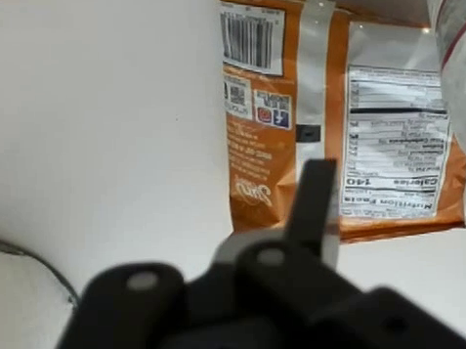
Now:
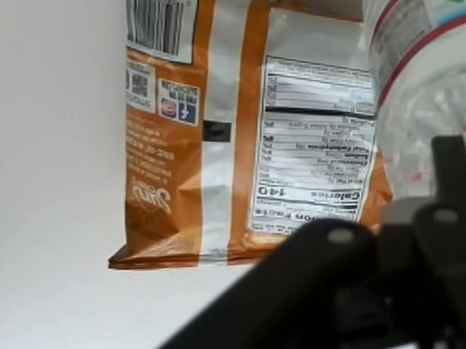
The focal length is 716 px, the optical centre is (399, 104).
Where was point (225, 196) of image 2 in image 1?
hidden
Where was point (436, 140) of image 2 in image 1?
moved
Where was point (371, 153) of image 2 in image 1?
[446, 144]
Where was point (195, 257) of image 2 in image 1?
hidden
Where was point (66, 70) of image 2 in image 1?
[171, 79]
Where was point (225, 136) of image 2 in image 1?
[315, 137]
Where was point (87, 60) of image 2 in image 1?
[189, 69]
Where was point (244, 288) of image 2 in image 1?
on the gripper
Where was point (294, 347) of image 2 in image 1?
on the gripper
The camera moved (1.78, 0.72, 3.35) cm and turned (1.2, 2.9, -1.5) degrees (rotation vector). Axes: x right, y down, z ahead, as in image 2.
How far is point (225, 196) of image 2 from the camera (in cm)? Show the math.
In image 1: hidden, so can't triangulate
Estimated depth ~ 33.0 cm
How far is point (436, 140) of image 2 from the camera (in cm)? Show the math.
In image 1: it moved, so can't triangulate
Estimated depth ~ 16.3 cm
